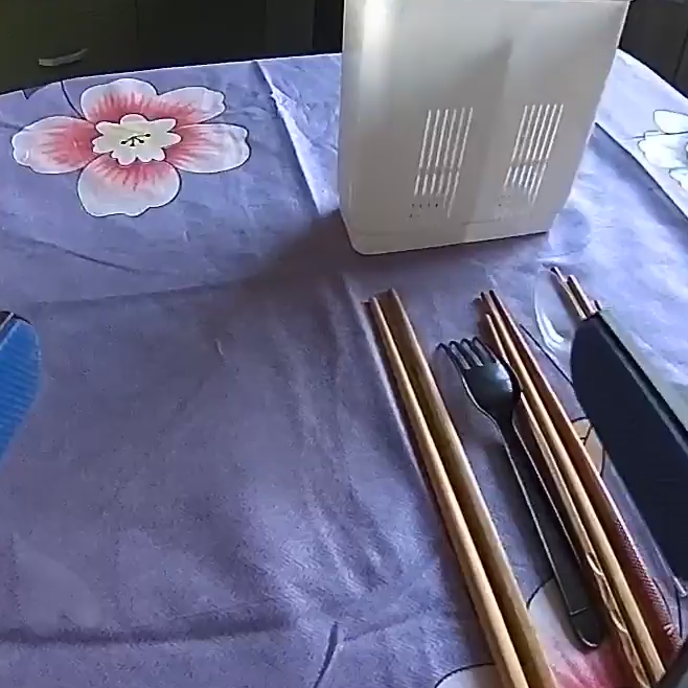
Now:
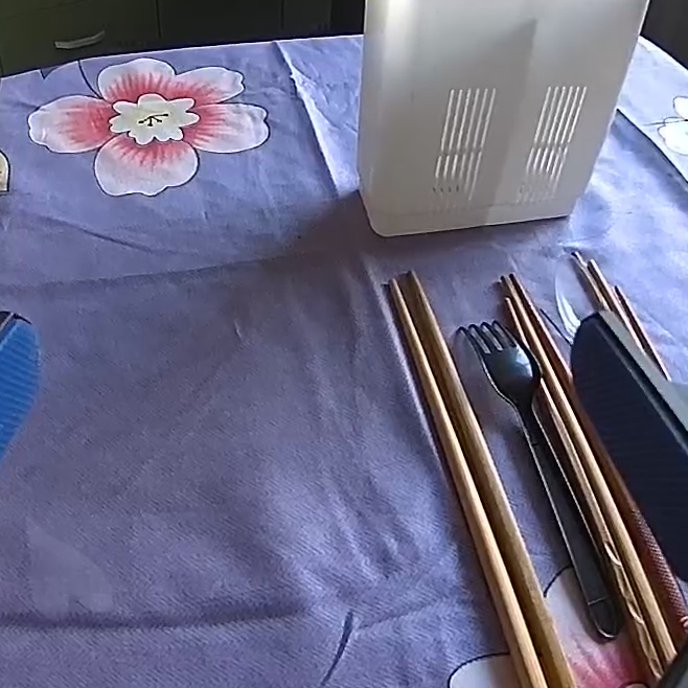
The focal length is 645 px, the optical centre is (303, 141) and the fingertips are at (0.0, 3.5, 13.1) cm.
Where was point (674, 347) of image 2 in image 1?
[655, 359]
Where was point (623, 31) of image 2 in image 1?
[599, 49]
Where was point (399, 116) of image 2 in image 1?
[378, 137]
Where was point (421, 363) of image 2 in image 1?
[402, 379]
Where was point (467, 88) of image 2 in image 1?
[445, 108]
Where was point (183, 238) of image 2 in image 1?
[164, 259]
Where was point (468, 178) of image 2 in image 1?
[447, 196]
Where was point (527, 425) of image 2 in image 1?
[508, 440]
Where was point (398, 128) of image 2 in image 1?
[377, 148]
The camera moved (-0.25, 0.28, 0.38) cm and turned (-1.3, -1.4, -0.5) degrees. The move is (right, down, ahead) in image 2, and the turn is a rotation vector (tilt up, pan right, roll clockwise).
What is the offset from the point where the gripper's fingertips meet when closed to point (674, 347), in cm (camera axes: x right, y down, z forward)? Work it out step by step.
In image 1: (655, 359)
Lens distortion: too large to triangulate
Estimated depth ≈ 28.2 cm
Right of the camera ≈ 19.3 cm
Down from the camera ≈ 10.7 cm
Offset = (right, down, depth) - fingertips = (19.3, 10.7, 28.2) - (0.0, 3.5, 13.1) = (19.3, 7.2, 15.1) cm
Between the fingers? no
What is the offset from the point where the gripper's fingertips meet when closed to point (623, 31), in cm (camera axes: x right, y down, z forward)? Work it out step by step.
In image 1: (599, 49)
Lens distortion: too large to triangulate
Estimated depth ≈ 28.9 cm
Right of the camera ≈ 15.9 cm
Down from the camera ≈ -5.5 cm
Offset = (right, down, depth) - fingertips = (15.9, -5.5, 28.9) - (0.0, 3.5, 13.1) = (15.9, -9.0, 15.8) cm
Between the fingers? no
